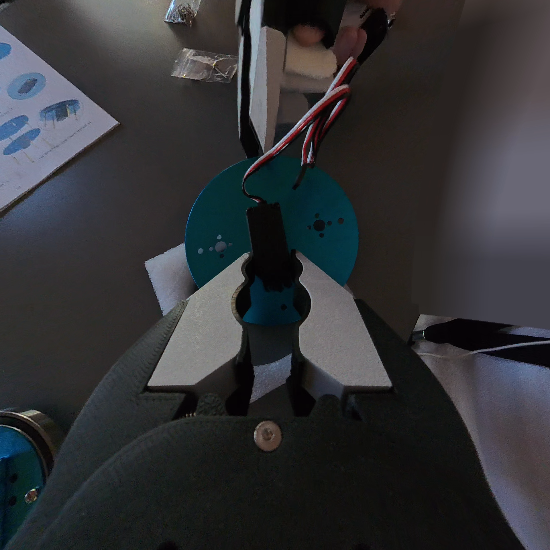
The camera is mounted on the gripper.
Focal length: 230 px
The blue disc near column 315, row 193 — depth, in meters? No need to be exact. Tell me briefly.

Somewhere near 0.16 m.

Estimate how far from the lens the black servo near column 265, row 229 is. (Unit: meters) No need to be exact. Tell me briefly.

Somewhere near 0.13 m.

For this image, determine the depth of the printed sheet near column 44, row 119. (Unit: meters) No need to be exact. Tell me briefly.

Approximately 0.23 m.

How far does pixel column 135, row 206 lie from the point of view of this shot, in meters? No need to be exact. Answer in a sentence.

The camera is 0.19 m from pixel column 135, row 206.

Which lies at a shorter distance from the camera: the blue metal assembly near column 17, row 461 or the dark worktop near column 119, row 238? Tell me briefly.

The blue metal assembly, I think.

Depth of pixel column 250, row 302 from the viewer, in meters? No need to be exact. Tell me briefly.

Somewhere near 0.11 m.

Which one's nearer, pixel column 49, row 49 or pixel column 542, row 404? Answer in a sentence.

The closer one is pixel column 542, row 404.

